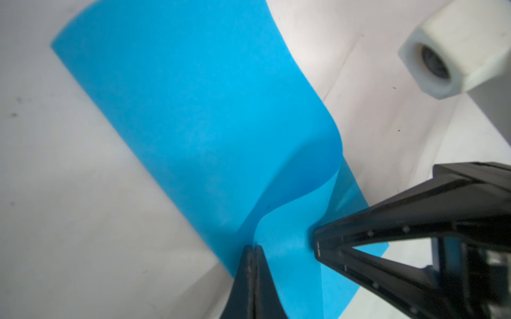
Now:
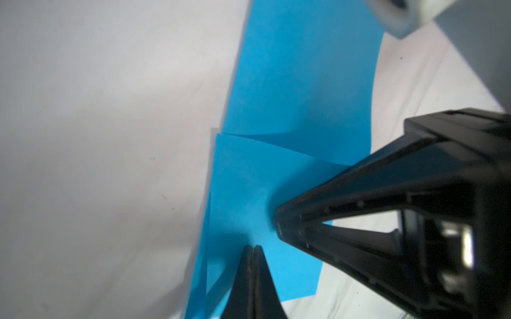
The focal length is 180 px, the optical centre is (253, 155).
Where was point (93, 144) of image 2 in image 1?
[92, 266]
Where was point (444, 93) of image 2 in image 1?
[461, 150]
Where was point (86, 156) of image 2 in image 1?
[85, 277]
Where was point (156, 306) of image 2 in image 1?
out of view
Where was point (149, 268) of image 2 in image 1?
out of view
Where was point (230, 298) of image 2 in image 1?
on the gripper
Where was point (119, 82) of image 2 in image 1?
[118, 210]
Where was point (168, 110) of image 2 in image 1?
[159, 225]
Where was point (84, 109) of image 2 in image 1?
[87, 237]
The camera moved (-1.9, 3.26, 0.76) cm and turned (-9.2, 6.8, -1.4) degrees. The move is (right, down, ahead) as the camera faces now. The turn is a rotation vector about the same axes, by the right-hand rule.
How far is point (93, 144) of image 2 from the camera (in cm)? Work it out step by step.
Same point in image 1: (92, 266)
Lens distortion: small, but non-square pixels can throw off triangulation
Depth: about 6.3 cm
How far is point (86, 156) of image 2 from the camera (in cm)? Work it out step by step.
Same point in image 1: (85, 277)
Lens distortion: small, but non-square pixels can throw off triangulation
Depth: about 6.2 cm
